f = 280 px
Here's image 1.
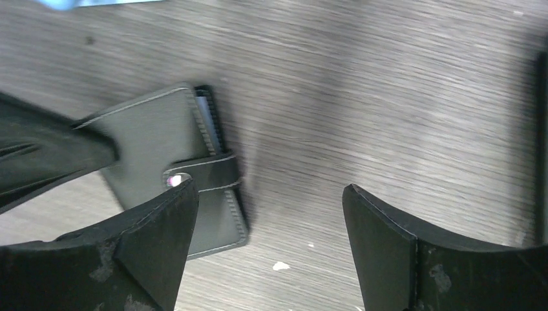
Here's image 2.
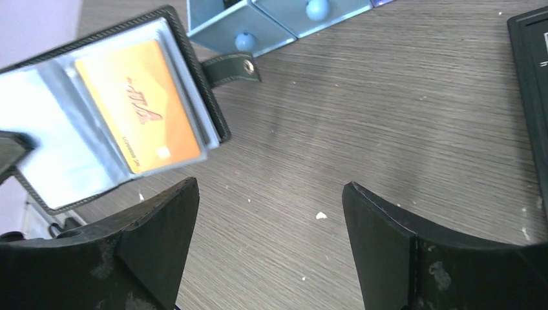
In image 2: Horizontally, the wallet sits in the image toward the left.
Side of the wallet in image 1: left.
